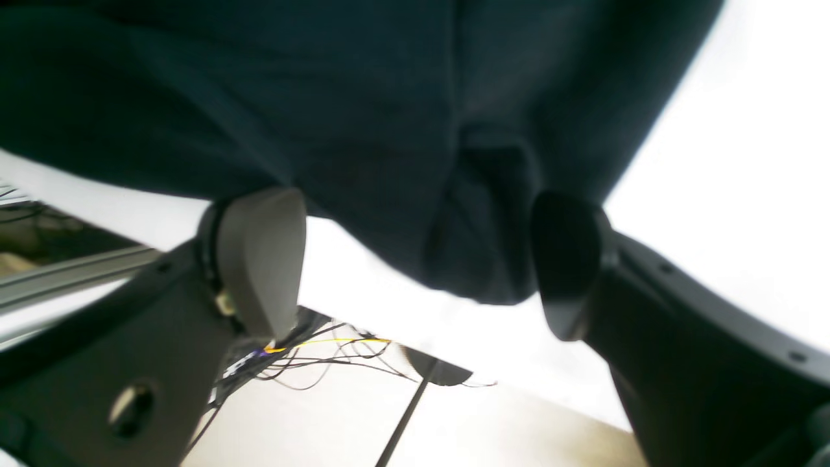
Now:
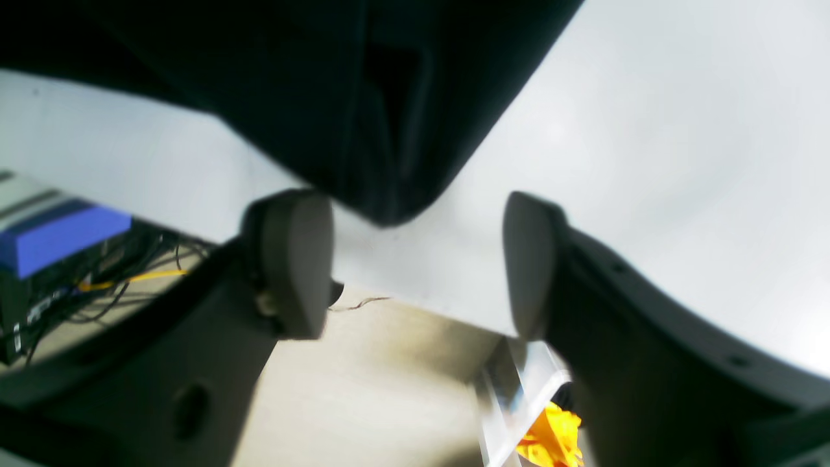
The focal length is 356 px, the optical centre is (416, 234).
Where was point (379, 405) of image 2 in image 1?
out of view
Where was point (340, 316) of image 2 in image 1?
[474, 392]
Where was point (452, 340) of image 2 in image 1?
[615, 437]
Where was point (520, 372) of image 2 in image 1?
out of view
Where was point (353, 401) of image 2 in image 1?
out of view
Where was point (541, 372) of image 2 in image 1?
out of view
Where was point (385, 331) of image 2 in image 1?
[529, 418]
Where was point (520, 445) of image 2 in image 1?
out of view
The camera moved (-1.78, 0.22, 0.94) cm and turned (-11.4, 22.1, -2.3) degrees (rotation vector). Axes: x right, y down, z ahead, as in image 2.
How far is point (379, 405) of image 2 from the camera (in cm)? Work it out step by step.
Match in image 1: out of view, so can't triangulate
Depth by eye ≈ 132.7 cm
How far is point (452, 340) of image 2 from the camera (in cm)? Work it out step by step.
Match in image 1: (615, 437)
Lens distortion: small
With the camera's turn undone = (615, 437) rotated by (11.4, -22.1, 2.3) degrees = (446, 338)
Shift in x = 446 - 452 = -6 px, too small to triangulate
Depth by eye ≈ 123.1 cm
